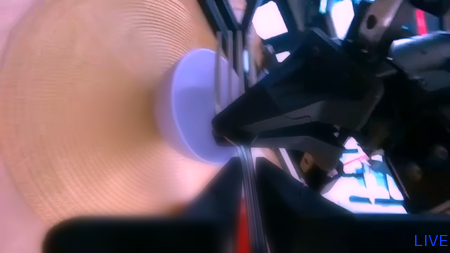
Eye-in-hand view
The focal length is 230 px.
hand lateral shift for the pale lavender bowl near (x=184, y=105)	left: 0.079m
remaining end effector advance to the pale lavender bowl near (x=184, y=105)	0.234m
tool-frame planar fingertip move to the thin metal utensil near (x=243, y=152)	left: 0.004m, then up: 0.005m
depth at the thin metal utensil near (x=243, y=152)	0.112m
